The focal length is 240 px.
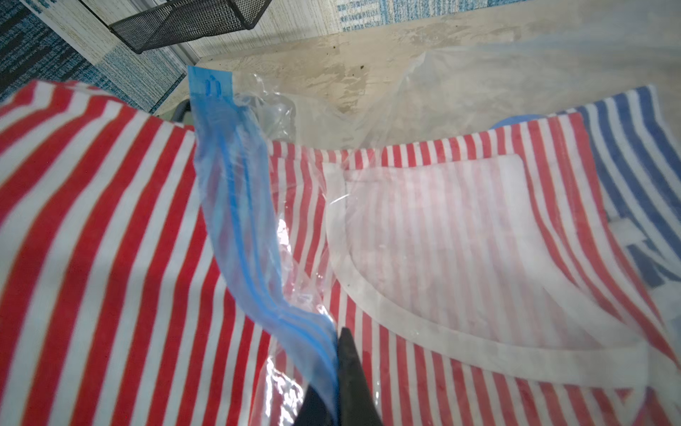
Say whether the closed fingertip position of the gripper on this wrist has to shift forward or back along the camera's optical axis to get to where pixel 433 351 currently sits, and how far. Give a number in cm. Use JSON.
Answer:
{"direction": "forward", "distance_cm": 3.7}

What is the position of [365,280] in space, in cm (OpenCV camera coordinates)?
(1.9, 4.3, 15.8)

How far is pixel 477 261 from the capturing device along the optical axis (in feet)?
0.46

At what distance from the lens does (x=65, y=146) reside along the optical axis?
96mm

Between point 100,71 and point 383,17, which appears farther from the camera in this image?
point 100,71

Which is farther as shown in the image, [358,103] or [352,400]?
[358,103]

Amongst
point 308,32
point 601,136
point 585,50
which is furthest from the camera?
point 308,32

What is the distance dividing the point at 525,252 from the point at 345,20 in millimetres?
388

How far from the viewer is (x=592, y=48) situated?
200 millimetres

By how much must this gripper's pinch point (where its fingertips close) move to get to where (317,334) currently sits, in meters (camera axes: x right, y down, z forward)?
(-0.007, -0.009, -0.008)

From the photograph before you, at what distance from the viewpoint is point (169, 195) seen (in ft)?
0.37

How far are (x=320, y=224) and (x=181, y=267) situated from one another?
93mm

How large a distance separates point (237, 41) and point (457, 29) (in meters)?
0.42

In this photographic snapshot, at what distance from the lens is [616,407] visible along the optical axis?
102 mm

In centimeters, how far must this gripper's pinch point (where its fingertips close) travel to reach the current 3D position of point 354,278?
6.7

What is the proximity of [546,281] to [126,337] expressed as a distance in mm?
199

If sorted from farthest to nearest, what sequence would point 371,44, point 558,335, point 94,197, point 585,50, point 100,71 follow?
1. point 100,71
2. point 371,44
3. point 585,50
4. point 558,335
5. point 94,197

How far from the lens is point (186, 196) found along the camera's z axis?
0.12 metres

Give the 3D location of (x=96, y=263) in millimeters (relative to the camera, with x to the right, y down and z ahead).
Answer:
(-92, 19, 91)

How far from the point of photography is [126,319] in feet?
0.32

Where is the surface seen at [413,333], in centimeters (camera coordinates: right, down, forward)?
(4.5, 6.6, 13.9)

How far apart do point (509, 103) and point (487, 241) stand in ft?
0.44

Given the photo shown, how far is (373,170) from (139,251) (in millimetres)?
152

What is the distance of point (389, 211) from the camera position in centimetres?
17.1

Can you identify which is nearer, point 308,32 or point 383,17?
point 383,17

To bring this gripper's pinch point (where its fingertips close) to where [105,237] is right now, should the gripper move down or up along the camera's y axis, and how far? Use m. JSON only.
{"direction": "up", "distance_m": 0.041}

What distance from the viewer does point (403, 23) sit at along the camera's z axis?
330mm
